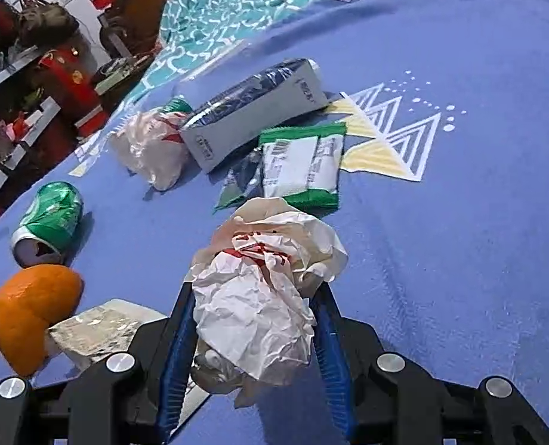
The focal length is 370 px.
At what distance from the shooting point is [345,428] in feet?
0.222

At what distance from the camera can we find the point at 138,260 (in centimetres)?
27.0

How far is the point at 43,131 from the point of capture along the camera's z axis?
5.625ft

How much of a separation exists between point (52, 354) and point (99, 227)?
0.151 metres

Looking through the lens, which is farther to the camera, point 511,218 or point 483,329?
point 511,218

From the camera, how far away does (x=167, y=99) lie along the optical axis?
0.570 meters

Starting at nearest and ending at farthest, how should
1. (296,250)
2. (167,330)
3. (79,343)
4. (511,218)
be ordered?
(167,330)
(296,250)
(511,218)
(79,343)

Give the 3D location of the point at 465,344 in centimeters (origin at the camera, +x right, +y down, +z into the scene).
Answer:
(7.5, 4.8, 12.5)

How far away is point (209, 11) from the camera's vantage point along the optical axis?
1513 millimetres

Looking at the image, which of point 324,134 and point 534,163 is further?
point 324,134

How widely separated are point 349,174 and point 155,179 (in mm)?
185

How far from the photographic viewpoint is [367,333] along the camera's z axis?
0.092 meters

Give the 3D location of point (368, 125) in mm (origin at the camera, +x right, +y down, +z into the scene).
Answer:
(70, -71, 258)

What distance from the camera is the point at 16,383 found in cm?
6.2

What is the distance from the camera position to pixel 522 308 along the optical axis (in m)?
0.121

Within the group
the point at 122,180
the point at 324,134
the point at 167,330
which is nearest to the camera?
the point at 167,330

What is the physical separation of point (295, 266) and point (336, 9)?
0.488 meters

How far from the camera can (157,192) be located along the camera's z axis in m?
0.339

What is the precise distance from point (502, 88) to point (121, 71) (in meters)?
2.120

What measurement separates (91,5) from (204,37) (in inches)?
57.59

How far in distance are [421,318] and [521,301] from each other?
4.4 cm

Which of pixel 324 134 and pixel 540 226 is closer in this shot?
pixel 540 226

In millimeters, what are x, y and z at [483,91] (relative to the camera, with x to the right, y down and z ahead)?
(152, -92, 223)
